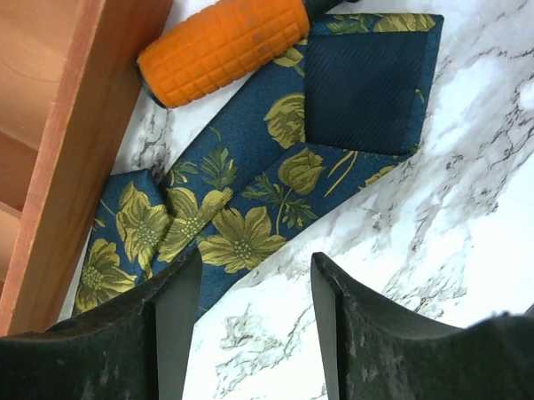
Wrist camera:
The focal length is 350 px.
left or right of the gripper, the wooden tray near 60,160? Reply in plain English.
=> To reach the wooden tray near 60,160, the hand has to go left.
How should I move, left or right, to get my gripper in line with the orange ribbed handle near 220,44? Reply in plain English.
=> The orange ribbed handle near 220,44 is positioned to the gripper's left.
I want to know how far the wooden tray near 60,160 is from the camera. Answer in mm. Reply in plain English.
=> The camera's distance to the wooden tray near 60,160 comes out to 116 millimetres.
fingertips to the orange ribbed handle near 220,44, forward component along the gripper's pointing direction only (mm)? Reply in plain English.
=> The axial distance from the jaws to the orange ribbed handle near 220,44 is 44 millimetres.
